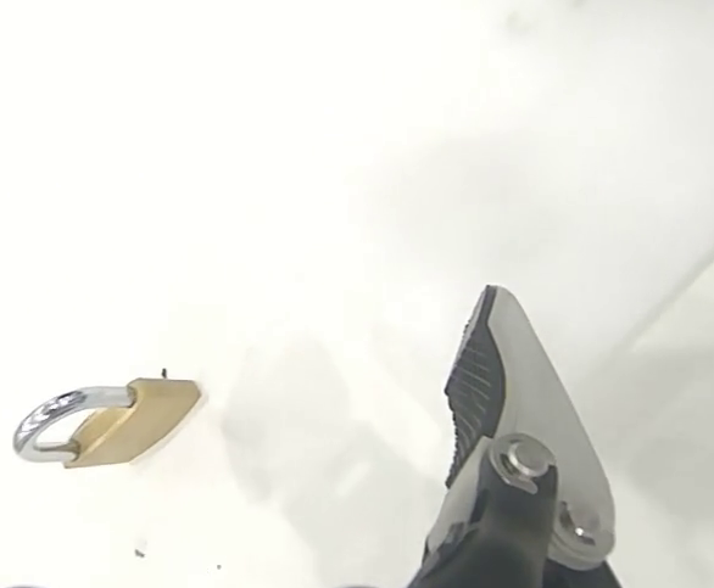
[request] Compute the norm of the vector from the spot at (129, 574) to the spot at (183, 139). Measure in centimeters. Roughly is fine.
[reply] 17 cm.
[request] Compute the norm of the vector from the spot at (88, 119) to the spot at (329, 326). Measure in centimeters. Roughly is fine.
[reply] 16 cm.
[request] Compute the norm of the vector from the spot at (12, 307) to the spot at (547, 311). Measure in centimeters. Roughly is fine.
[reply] 23 cm.
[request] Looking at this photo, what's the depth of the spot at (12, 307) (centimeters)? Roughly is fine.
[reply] 25 cm.
